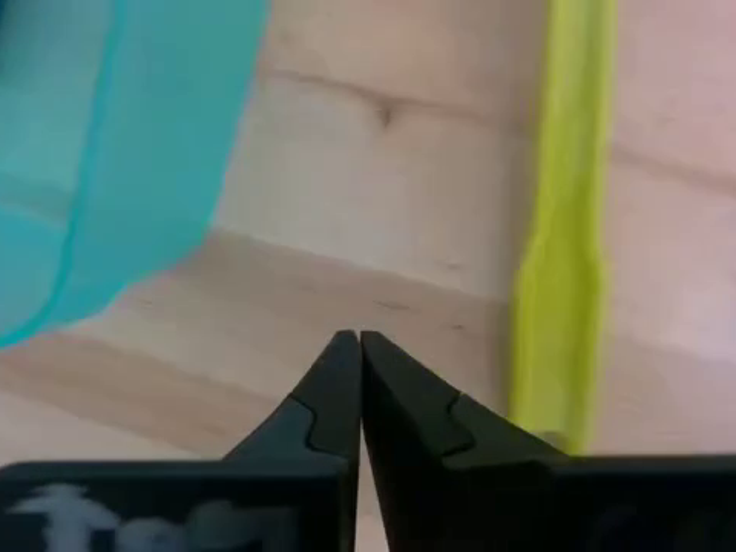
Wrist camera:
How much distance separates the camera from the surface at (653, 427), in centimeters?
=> 13.3cm
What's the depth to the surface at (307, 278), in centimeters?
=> 13.9cm
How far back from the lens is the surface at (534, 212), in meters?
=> 0.128m
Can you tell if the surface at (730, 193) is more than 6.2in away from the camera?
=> No
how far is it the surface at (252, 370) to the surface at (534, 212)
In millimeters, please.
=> 88mm
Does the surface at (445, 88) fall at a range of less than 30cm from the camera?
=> Yes
